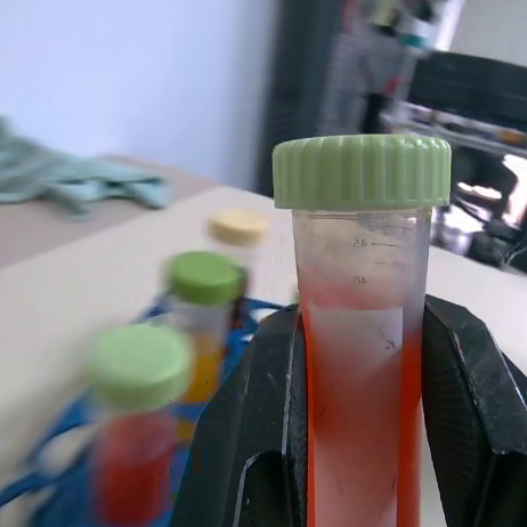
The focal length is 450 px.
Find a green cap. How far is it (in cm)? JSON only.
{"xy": [356, 171], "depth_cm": 7.4}
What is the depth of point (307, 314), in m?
0.089
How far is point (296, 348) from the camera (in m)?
0.080
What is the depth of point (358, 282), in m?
0.081
